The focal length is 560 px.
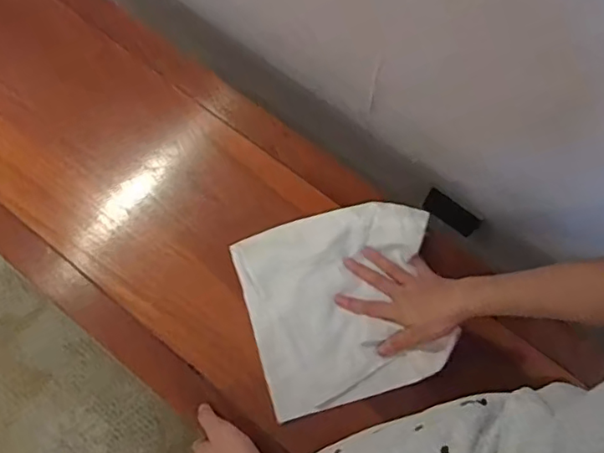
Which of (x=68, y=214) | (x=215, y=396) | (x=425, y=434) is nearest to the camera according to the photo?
(x=425, y=434)

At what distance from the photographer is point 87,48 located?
81.8cm

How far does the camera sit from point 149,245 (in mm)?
731

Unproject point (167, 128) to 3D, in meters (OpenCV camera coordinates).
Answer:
(-0.187, -0.136, 0.777)

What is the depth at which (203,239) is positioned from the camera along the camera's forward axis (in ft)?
2.405

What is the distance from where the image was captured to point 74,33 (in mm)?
824

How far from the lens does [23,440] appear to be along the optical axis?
3.545 feet

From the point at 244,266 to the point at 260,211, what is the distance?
0.082 metres

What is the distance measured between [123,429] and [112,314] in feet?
1.644

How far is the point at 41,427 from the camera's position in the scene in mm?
1089

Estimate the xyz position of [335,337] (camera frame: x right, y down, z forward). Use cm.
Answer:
(4.2, 13.7, 68.9)

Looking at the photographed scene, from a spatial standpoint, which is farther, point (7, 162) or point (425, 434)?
point (7, 162)

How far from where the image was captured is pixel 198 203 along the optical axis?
0.748m

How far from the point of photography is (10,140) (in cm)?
77.1

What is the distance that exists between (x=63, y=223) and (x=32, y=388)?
0.545 meters

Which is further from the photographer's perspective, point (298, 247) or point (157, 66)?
point (157, 66)

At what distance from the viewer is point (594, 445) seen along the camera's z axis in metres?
0.361

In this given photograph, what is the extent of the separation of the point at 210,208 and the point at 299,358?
0.229m

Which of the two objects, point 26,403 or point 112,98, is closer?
point 112,98

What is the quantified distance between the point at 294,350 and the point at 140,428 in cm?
57.0

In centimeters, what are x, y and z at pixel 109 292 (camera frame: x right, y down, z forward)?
(-24.5, 8.4, 71.0)

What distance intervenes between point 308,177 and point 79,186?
0.309m

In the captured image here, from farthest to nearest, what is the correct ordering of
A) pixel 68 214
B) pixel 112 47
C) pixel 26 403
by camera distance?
1. pixel 26 403
2. pixel 112 47
3. pixel 68 214
